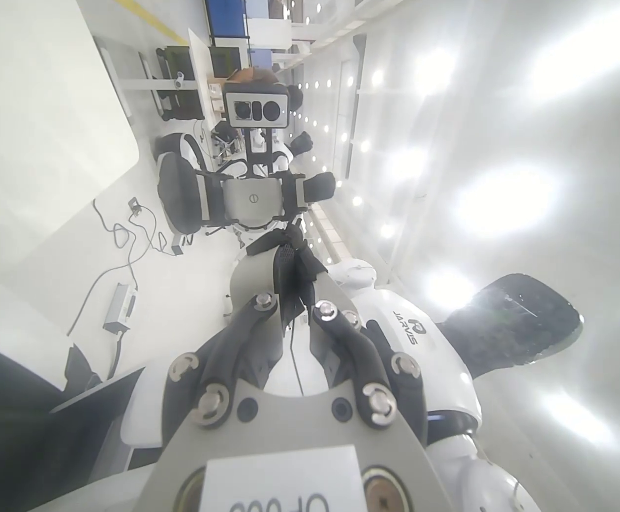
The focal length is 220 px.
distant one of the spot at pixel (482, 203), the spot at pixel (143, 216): The spot at pixel (482, 203)
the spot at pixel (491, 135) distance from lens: 3.36 m
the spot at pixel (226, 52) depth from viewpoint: 2.58 m
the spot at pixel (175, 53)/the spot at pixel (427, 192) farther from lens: The spot at pixel (427, 192)
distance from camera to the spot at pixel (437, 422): 0.37 m
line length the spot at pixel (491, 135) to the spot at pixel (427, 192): 1.24 m
